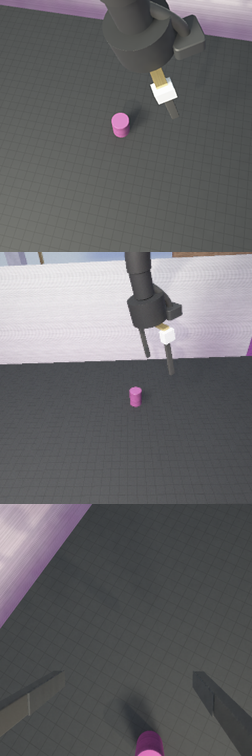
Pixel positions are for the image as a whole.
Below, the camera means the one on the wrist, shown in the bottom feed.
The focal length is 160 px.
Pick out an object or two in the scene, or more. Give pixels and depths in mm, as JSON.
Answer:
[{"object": "cylinder", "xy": [149, 752], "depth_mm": 147}]

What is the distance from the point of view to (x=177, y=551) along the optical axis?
22.6 cm

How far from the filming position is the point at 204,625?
201mm

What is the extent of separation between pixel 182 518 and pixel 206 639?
19.1 cm

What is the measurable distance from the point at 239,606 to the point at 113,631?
0.174 m

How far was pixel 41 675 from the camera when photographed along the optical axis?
0.221 metres

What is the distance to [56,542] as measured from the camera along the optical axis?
0.570 meters

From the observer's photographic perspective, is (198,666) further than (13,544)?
No

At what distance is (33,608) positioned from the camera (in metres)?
0.242

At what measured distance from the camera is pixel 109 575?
235 millimetres

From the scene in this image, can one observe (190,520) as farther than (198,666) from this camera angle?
Yes

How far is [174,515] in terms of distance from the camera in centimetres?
23.9

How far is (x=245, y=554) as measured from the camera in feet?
0.689

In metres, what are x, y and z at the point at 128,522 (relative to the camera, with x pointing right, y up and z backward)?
(0.005, 0.168, -0.248)

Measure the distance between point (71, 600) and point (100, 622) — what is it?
0.179 ft

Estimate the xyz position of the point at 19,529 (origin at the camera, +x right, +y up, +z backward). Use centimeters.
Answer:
(-27.8, 26.7, -45.6)

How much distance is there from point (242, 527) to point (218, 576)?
9.1 cm
